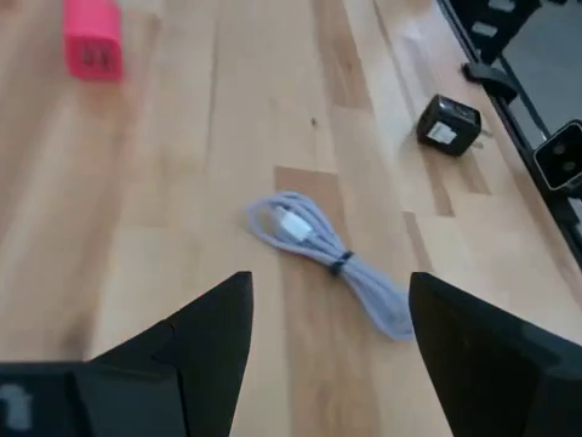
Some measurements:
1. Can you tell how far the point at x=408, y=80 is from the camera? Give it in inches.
Maybe 14.6 in.
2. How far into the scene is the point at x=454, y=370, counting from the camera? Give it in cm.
The point at x=454, y=370 sits about 8.2 cm away.
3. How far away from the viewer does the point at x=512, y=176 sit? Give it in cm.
Somewhere near 33.1 cm.
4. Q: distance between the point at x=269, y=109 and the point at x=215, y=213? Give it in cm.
approx 10.4 cm
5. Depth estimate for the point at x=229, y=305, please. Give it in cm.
Its depth is about 8.3 cm.
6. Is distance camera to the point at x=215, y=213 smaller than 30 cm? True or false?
true
